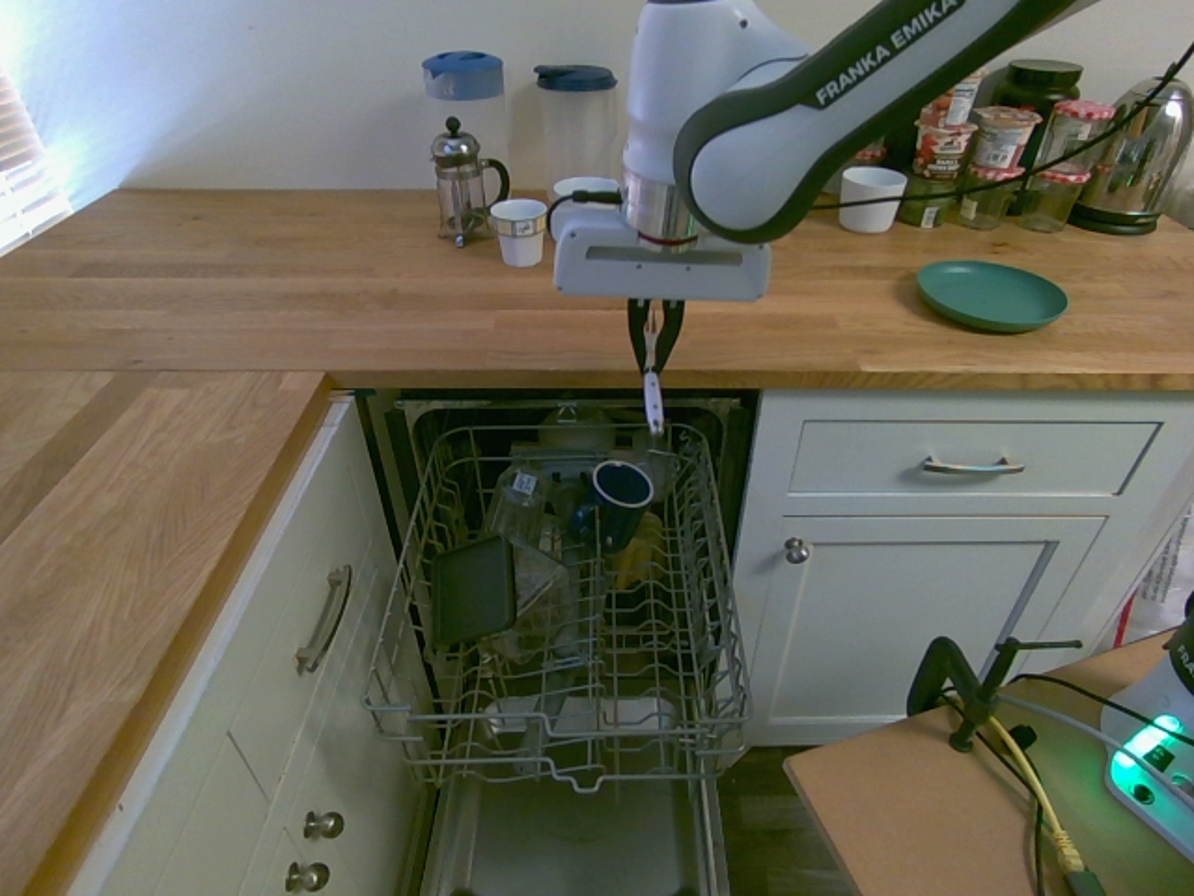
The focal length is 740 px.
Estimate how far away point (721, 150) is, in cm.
47.7
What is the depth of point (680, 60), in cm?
53.8
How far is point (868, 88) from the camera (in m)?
0.433
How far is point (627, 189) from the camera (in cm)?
63.0
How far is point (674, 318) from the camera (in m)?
0.731
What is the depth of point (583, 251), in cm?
67.0
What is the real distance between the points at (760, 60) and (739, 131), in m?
0.110
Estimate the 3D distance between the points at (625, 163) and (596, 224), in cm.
5.7
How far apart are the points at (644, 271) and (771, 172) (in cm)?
22.4
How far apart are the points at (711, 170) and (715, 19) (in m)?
0.126
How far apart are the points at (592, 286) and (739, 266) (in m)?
0.138
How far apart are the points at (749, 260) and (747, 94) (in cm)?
22.4
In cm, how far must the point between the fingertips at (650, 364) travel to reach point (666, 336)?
4.7
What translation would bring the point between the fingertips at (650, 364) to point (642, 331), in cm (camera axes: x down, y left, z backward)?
-2.9, 1.1, 4.3
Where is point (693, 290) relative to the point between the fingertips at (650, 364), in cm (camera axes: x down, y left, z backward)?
-6.1, -3.5, 8.4
